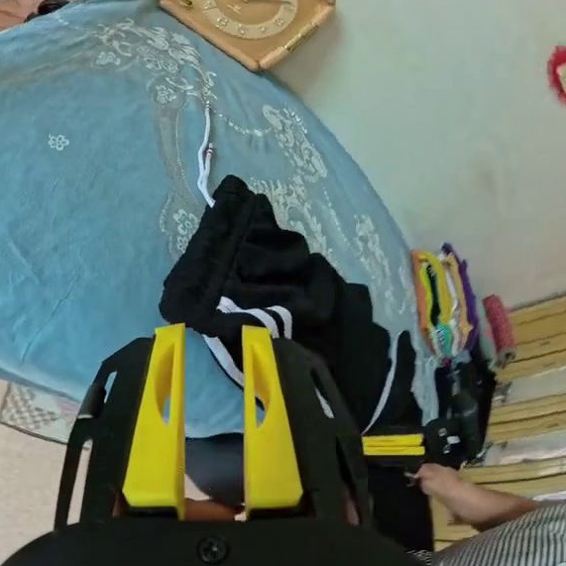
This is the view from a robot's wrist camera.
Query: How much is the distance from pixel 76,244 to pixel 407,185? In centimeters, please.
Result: 123.6
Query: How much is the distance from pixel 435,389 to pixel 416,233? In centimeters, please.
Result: 74.2
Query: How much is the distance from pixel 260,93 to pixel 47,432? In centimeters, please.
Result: 100.9
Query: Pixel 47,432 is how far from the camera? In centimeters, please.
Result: 43.6
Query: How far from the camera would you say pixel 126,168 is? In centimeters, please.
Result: 26.8
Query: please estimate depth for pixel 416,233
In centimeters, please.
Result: 133.7
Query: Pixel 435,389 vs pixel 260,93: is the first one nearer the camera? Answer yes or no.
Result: no
